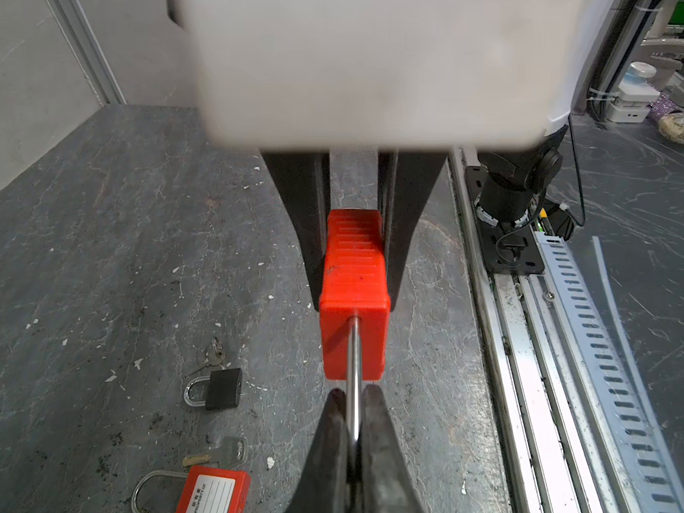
To reach the red plastic-bodied padlock located at (354, 294), the key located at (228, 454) would have to move horizontally in the image, toward the right.
versus the key, the red plastic-bodied padlock located at (354, 294) in camera depth: closer
Vertical direction in the photo, the red plastic-bodied padlock located at (354, 294) to the small black padlock located at (222, 398): down.
